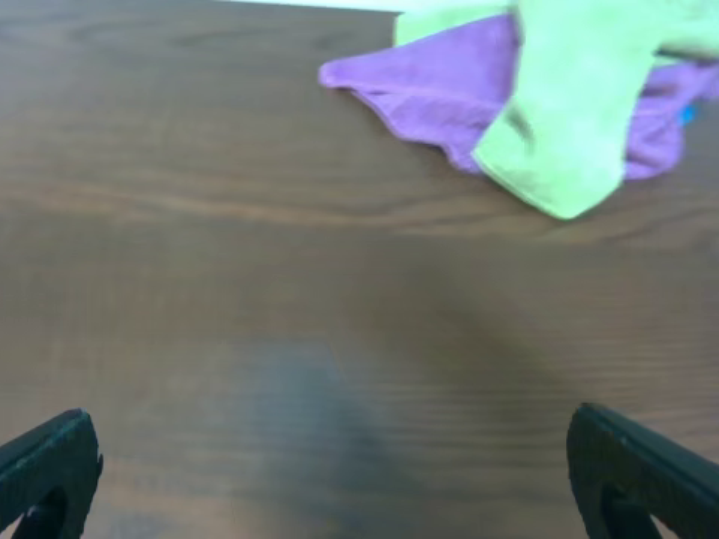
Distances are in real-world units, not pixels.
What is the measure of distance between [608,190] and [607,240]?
3.5cm

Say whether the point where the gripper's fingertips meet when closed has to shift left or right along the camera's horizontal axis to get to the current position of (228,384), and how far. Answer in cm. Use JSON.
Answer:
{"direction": "left", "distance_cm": 5.9}

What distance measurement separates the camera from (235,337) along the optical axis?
0.846ft

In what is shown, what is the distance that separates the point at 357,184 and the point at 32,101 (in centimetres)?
27.2

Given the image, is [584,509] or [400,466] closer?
[584,509]

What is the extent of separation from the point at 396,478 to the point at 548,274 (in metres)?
0.164

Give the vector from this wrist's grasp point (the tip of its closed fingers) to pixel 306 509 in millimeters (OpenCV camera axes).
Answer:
(-16, 70, 115)

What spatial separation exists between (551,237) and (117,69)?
38.0 centimetres

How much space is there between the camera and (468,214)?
340 millimetres

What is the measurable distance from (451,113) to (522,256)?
0.428ft

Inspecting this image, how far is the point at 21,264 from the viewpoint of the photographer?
0.269m

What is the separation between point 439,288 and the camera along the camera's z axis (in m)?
0.296

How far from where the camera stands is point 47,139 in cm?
33.9

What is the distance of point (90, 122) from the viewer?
1.177 feet

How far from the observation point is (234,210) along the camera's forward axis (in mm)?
317

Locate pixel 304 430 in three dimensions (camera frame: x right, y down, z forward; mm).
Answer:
(-27, 77, 232)

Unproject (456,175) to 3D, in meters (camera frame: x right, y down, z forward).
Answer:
(0.070, -0.069, 0.364)

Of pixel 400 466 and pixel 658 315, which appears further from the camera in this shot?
pixel 658 315

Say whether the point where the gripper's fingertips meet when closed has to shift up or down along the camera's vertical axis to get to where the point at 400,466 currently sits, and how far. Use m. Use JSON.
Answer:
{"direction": "down", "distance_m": 0.057}

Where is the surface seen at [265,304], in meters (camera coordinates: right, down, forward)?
(-0.054, 0.020, 0.274)

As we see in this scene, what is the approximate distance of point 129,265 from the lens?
0.914ft

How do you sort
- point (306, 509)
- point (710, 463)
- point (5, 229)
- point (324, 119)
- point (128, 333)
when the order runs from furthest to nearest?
1. point (324, 119)
2. point (5, 229)
3. point (128, 333)
4. point (306, 509)
5. point (710, 463)

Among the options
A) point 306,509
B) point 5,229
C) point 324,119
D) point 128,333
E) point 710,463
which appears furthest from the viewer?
point 324,119

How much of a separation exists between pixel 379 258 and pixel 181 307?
0.401 ft

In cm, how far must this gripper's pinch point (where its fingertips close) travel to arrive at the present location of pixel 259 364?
16.3

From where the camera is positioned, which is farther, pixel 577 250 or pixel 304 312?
pixel 577 250

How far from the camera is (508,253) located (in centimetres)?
32.1
